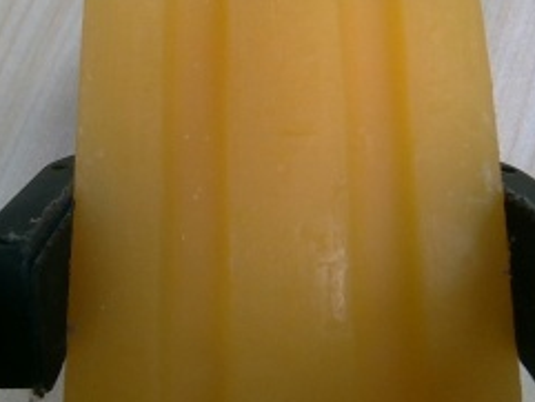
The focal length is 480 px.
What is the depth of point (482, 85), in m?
0.080
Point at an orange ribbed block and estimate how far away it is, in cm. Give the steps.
Pixel: (285, 185)
Endpoints: (76, 178), (500, 178)
Size in the image = 500 - 76 = 424 px
True size ≈ 6.8 cm
Distance = focal length · true size / size in the image = 480 · 6.8 / 424 = 7.7 cm
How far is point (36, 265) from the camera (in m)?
0.066
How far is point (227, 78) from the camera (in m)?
0.079
